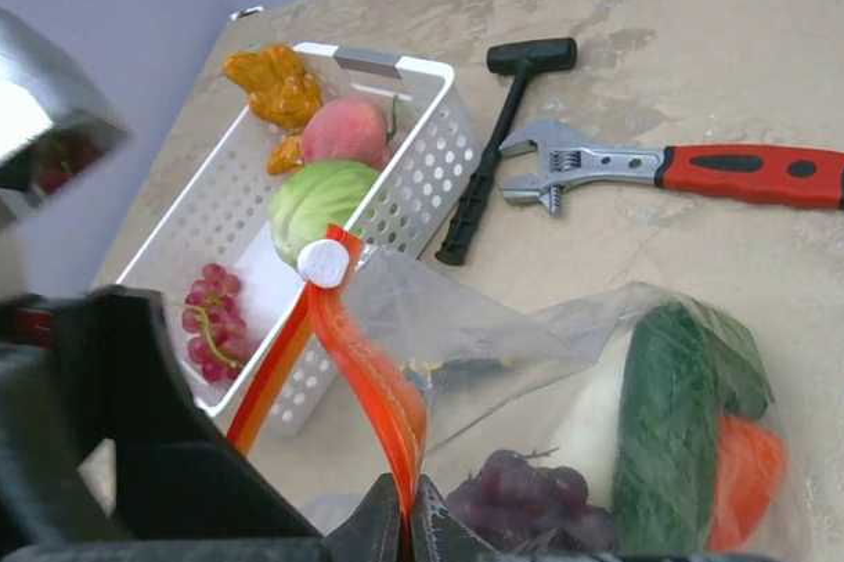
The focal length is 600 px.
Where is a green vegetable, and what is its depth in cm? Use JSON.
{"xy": [316, 200], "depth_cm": 41.8}
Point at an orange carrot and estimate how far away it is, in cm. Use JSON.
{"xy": [751, 453], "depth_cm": 26.9}
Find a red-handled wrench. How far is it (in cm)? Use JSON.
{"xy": [793, 176], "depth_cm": 33.8}
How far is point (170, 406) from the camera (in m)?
0.190
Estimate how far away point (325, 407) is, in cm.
45.3
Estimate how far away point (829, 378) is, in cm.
30.0
